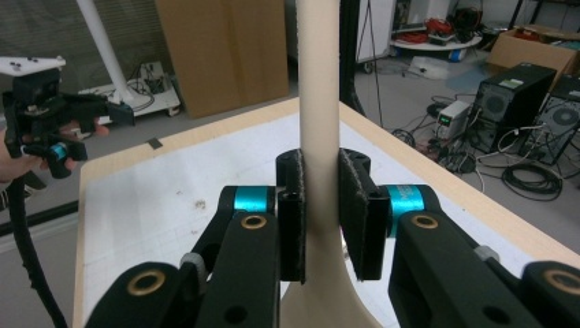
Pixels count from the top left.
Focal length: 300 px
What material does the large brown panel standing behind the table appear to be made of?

Cardboard.

distance camera the spot at pixel column 489, row 23
Answer in m.

2.74 metres

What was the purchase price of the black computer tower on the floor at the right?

The photo cannot tell.

Guess how far the long handle at column 319, row 82 is from the lens. Answer in m.

0.10 metres

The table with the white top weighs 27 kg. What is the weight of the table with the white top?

27 kg.

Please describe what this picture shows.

A black gripper with teal accents holds a pale, upright shaft that flares at the bottom over a white-topped table, with another gripper device held by a hand at the left and computer equipment, cables and cardboard in the background.

